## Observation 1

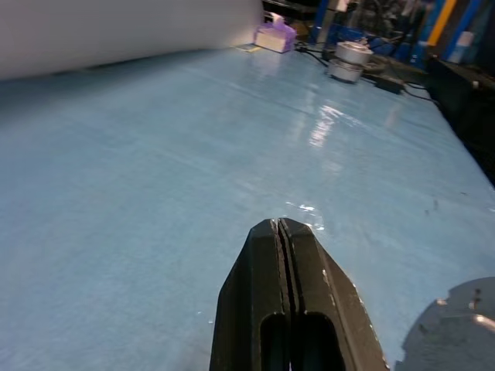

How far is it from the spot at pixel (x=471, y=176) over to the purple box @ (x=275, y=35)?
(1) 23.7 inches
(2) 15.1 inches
1
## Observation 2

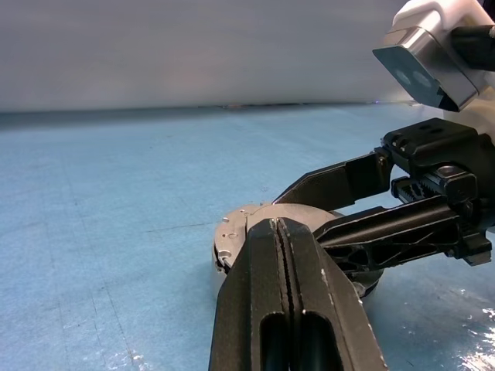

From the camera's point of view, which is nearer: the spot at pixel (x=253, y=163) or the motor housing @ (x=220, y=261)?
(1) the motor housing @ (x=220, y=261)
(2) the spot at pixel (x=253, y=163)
1
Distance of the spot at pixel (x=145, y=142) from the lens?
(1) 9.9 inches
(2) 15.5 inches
2
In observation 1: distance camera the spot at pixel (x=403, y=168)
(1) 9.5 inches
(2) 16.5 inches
2
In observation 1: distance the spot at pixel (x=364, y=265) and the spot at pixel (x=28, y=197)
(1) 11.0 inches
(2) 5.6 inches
1
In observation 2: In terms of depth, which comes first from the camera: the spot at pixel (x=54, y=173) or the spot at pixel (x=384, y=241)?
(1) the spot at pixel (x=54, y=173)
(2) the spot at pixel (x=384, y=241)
2
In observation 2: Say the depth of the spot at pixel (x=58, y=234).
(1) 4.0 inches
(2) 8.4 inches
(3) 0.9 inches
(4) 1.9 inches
2
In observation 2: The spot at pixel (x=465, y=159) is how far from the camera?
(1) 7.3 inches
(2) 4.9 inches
2
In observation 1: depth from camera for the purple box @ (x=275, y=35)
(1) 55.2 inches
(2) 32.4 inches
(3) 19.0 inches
2
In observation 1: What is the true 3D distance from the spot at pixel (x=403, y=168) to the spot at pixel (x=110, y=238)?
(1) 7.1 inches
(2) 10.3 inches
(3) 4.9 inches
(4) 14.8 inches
4
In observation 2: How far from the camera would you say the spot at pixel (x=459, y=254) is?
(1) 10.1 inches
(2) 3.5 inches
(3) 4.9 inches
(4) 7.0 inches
3
